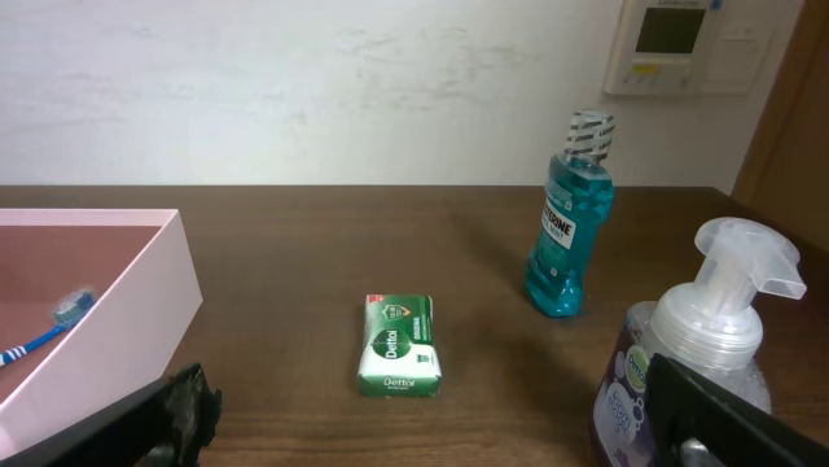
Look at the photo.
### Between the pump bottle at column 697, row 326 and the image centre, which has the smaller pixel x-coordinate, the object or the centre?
The centre

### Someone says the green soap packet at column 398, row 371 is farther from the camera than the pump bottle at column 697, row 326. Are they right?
Yes

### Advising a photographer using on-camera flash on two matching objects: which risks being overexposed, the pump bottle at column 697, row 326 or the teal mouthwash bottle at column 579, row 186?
The pump bottle

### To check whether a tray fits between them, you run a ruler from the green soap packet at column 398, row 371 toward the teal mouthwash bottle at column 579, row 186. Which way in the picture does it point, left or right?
Right

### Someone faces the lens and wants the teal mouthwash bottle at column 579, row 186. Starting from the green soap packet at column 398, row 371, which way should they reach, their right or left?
Left

